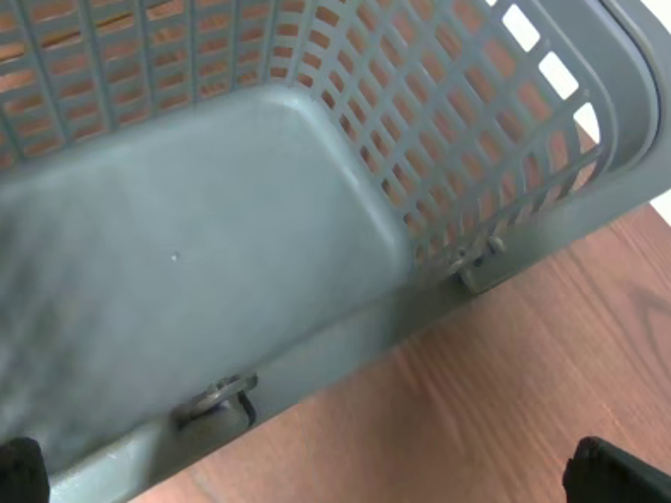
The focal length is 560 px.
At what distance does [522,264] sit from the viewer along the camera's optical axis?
0.201 m

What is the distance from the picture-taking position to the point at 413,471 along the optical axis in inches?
17.64

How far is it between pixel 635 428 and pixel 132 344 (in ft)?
1.471

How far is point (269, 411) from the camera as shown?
164 millimetres

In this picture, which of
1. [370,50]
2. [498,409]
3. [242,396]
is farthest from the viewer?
[498,409]

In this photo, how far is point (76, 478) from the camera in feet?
0.474

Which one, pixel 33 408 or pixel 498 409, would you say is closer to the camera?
pixel 33 408

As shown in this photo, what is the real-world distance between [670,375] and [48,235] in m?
0.571

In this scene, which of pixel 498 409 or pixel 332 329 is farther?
pixel 498 409

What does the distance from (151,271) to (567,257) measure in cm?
40.5

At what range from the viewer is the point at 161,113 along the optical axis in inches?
17.91

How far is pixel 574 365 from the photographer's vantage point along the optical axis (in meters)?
0.525

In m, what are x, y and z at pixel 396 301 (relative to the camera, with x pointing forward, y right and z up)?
(0.188, 0.020, -0.017)

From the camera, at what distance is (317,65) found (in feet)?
1.544

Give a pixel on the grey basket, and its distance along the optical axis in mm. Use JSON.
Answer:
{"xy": [658, 103], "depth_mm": 254}

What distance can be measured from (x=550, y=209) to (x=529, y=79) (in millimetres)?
131

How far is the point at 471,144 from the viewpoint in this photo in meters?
0.376

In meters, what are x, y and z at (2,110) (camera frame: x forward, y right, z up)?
(0.362, -0.224, 0.095)
